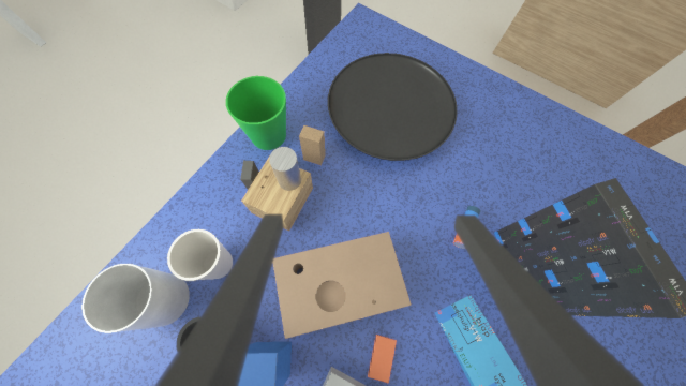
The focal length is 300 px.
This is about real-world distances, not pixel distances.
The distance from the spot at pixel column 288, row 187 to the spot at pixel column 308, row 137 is 84 mm.
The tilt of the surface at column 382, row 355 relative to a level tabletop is 0°.
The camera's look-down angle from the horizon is 69°.
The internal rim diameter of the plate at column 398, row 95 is 237 mm.
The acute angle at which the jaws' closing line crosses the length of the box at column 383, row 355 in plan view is 75°.
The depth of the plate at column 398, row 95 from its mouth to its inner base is 17 mm.
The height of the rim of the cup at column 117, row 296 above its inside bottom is 96 mm.
